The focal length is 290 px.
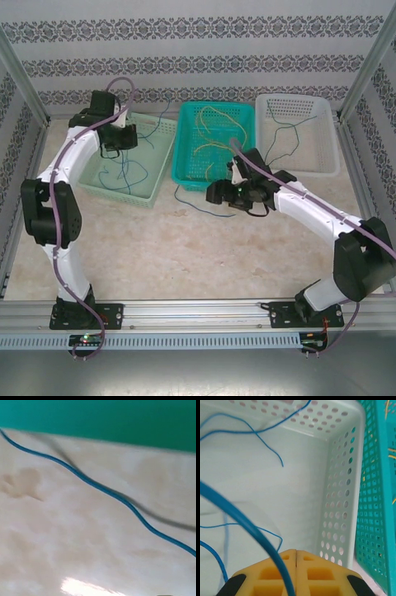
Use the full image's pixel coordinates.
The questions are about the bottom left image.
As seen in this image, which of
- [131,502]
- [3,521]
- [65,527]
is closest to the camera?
[131,502]

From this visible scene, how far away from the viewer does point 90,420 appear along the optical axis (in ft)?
0.309

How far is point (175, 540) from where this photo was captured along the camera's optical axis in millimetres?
192

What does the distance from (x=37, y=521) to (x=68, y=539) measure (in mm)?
32

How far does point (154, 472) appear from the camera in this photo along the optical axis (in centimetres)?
19.4

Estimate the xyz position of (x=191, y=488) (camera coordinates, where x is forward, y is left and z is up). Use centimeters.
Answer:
(18.6, -5.6, 0.6)

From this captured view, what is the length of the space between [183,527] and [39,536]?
0.369 feet

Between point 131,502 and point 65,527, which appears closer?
point 131,502

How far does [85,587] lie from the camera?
0.223 meters

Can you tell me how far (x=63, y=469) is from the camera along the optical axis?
0.221 metres

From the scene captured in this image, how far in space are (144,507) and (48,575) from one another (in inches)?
3.93

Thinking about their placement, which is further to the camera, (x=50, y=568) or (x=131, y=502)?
(x=50, y=568)

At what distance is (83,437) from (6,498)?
0.559 feet

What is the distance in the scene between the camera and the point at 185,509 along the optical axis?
0.188 m

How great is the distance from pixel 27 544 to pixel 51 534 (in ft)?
0.092

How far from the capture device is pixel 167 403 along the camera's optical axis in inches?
3.30

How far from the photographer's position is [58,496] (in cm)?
22.5

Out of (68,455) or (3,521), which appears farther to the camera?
(3,521)

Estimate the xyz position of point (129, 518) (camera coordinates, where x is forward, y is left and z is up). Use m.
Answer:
(0.204, -0.021, -0.014)

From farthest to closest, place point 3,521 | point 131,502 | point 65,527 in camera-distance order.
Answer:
point 3,521, point 65,527, point 131,502

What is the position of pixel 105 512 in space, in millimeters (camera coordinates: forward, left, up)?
(210, -5, -11)

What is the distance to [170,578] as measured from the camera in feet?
0.642
